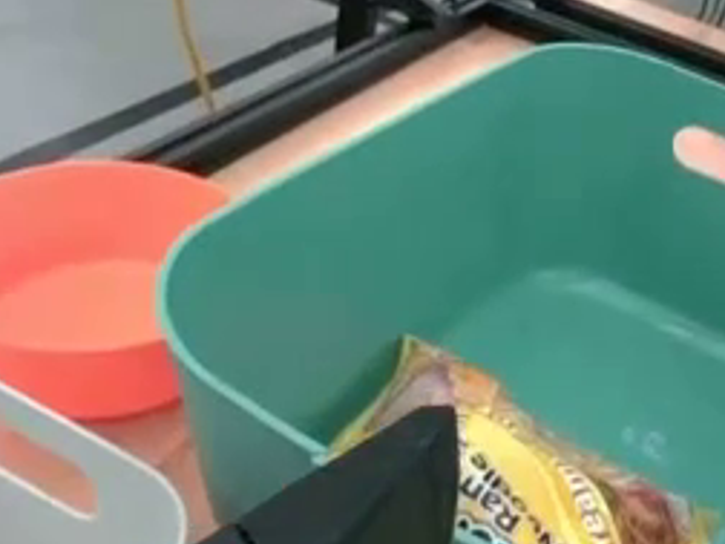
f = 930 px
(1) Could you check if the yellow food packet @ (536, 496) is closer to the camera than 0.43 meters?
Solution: Yep.
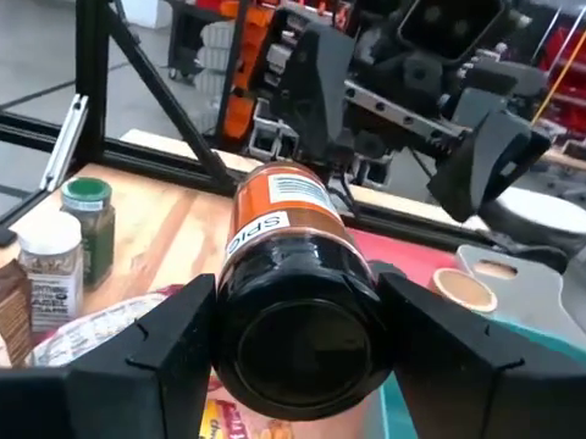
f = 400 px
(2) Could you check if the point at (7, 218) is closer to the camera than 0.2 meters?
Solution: Nope.
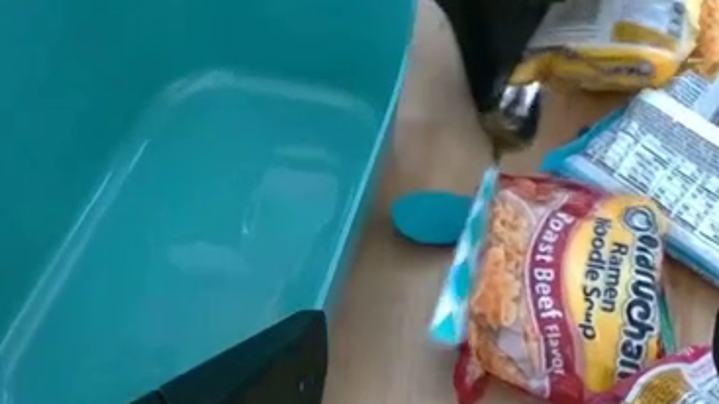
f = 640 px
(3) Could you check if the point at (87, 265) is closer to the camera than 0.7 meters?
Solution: Yep.
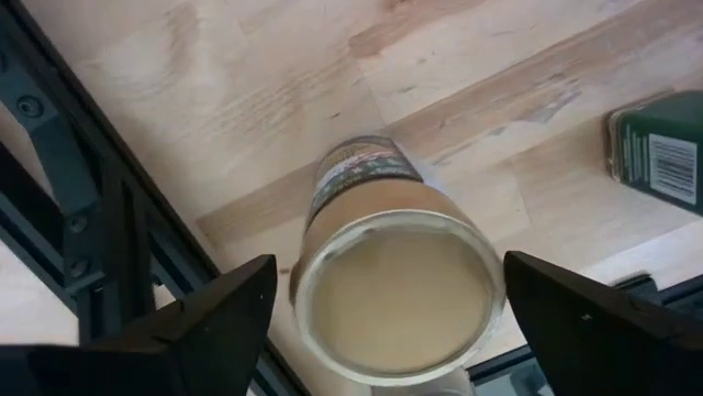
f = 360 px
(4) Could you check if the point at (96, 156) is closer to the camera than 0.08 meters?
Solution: Nope.
